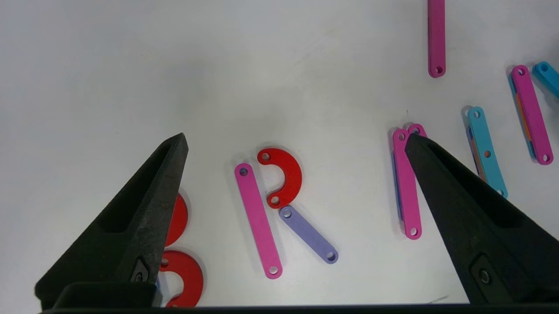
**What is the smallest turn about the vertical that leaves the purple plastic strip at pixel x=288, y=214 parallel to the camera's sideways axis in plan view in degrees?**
45

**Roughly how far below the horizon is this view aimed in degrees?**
84

